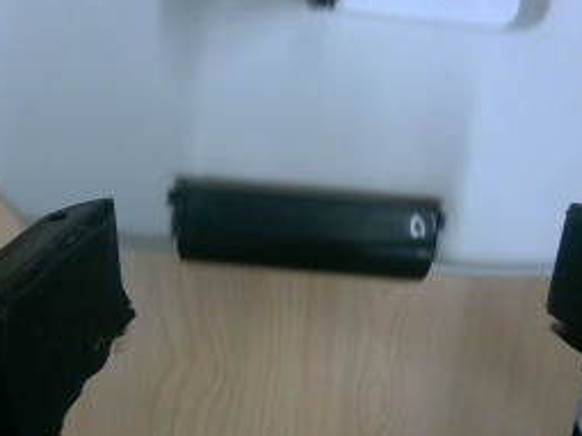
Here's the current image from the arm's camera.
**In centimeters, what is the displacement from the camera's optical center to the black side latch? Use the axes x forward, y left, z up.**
12.7, -0.3, -0.5

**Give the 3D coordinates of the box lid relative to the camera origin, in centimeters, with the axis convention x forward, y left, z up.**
12.3, 3.4, 3.4

